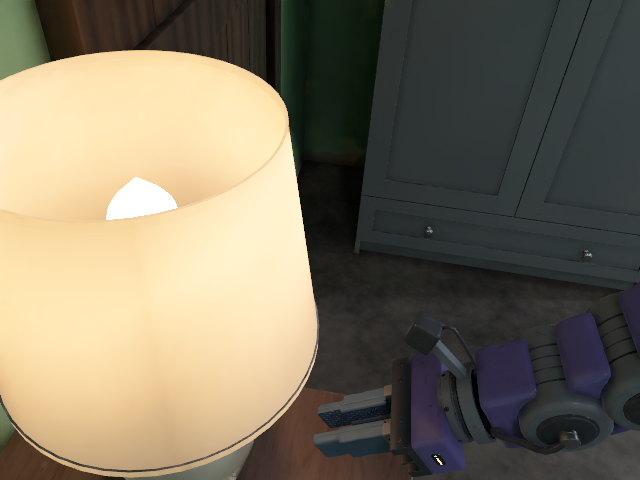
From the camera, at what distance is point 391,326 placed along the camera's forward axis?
5.989 feet

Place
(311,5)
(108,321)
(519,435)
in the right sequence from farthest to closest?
(311,5) → (519,435) → (108,321)

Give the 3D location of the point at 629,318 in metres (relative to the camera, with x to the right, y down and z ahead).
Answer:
(0.228, 0.058, 0.417)

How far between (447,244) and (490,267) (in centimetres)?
21.5

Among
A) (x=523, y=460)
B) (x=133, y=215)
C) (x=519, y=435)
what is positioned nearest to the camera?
(x=133, y=215)

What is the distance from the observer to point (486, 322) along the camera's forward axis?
73.18 inches

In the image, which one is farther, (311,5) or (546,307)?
(311,5)

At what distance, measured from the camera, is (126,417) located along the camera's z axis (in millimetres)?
354

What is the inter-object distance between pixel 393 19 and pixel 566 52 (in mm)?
457

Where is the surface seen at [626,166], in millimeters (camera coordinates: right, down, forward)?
(897, -215, 1659)

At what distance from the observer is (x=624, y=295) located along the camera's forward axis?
0.431m

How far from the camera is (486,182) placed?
5.827 feet

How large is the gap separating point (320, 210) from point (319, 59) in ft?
1.933

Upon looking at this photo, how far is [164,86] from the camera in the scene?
0.451m

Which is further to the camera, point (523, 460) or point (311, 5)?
point (311, 5)

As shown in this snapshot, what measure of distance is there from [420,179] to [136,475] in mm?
1536

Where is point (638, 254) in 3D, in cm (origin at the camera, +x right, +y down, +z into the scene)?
(104.1, 4.7, 185.2)

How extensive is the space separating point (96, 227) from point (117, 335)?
0.071 meters

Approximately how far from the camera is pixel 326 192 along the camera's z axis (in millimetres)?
2352

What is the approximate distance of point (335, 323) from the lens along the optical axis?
1823 mm

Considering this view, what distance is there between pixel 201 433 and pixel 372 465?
1.024ft

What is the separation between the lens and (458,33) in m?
1.497

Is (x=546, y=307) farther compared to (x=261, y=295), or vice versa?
(x=546, y=307)
